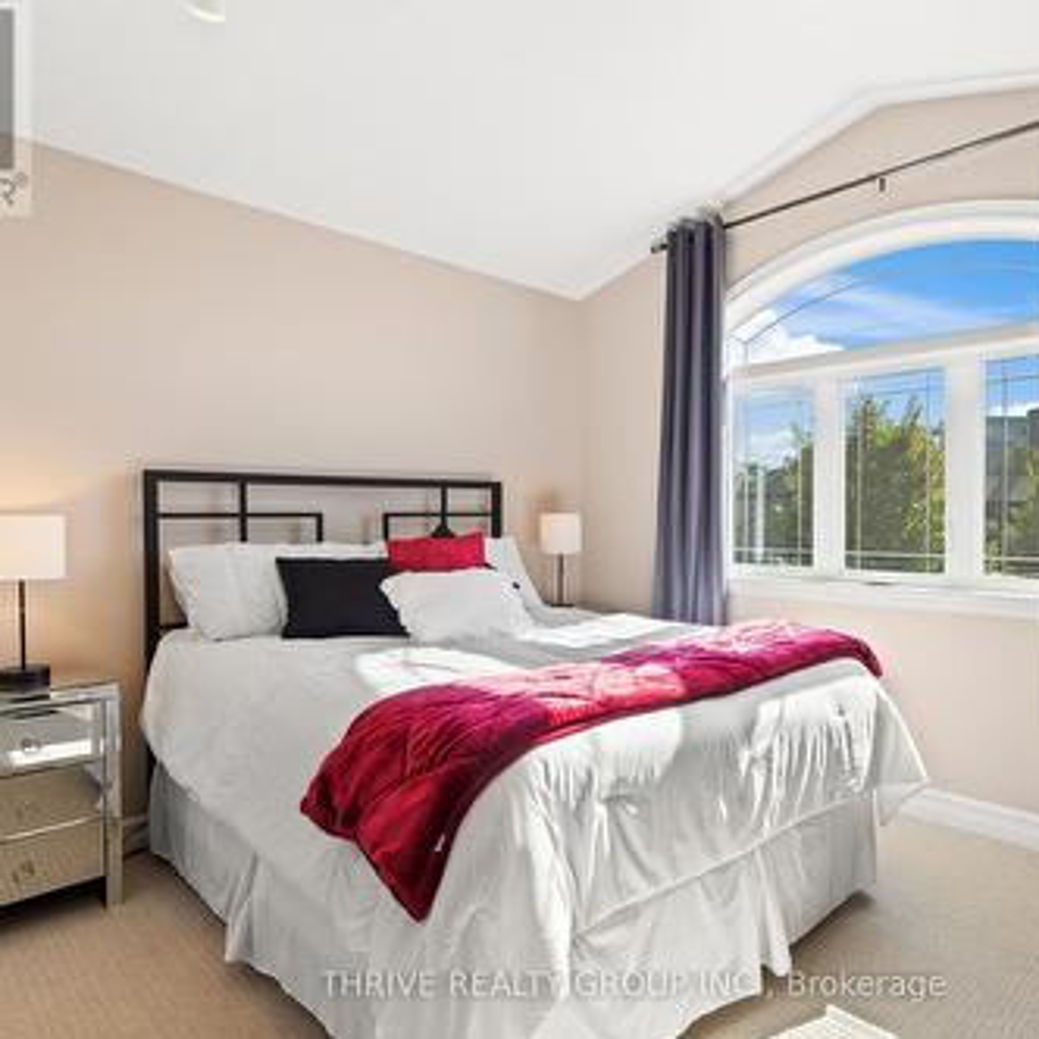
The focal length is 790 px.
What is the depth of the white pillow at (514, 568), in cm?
378.1
